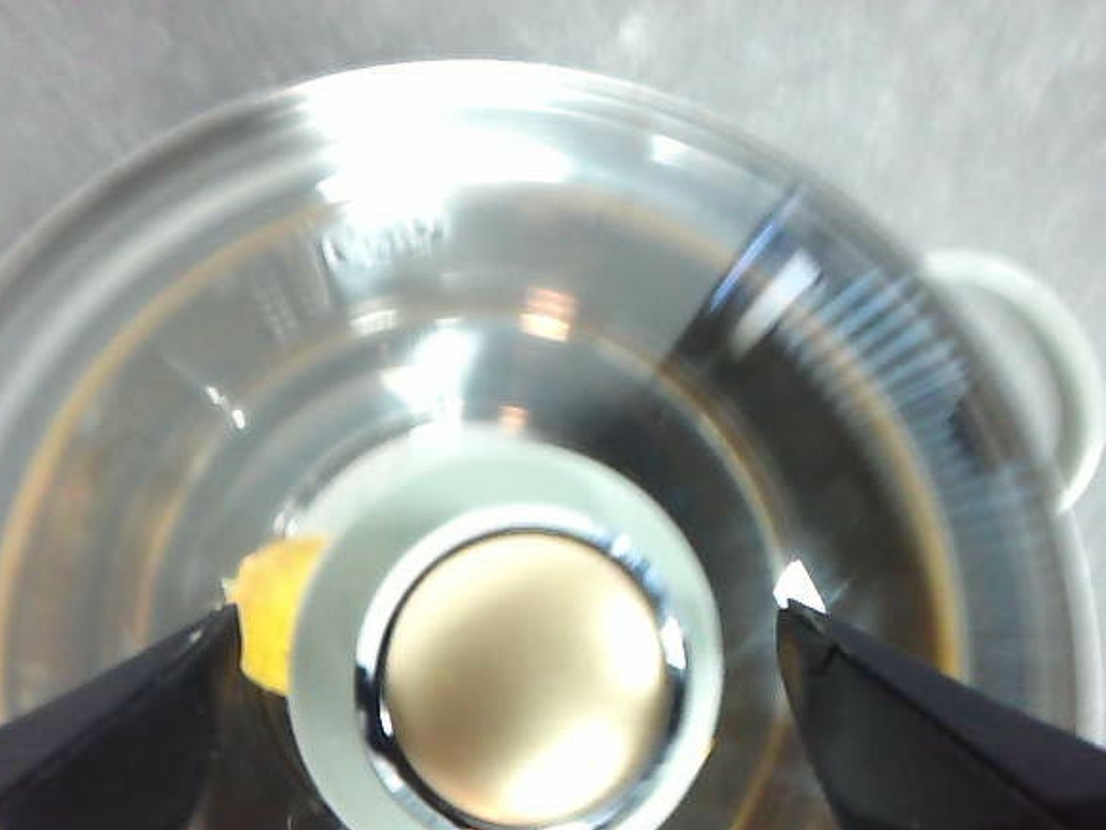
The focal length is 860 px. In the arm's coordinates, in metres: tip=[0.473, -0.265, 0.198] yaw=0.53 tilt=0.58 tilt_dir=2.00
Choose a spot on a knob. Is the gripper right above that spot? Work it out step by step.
Knob: at (508, 707)
Where the gripper would land: (511, 631)
Gap right in the picture ≈ -0.002 m
Gap up in the picture ≈ -0.011 m
Picture right, in the arm's axes = (cos(yaw), sin(yaw)) = (cos(0.53), sin(0.53)) = (0.863, 0.506)
Picture up, in the arm's axes = (-sin(yaw), cos(yaw)) = (-0.506, 0.863)
Move = gap right * picture right + gap up * picture up = -0.002 * (0.863, 0.506) + (-0.011) * (-0.506, 0.863) = (0.004, -0.011) m
New position = tip + move = (0.473, -0.265) + (0.004, -0.011) = (0.477, -0.276) m
Length of the move = sqrt(0.004^2 + (-0.011)^2) = 0.012 m
Lined up (within 0.02 m)? 0.012 < 0.02, so yes
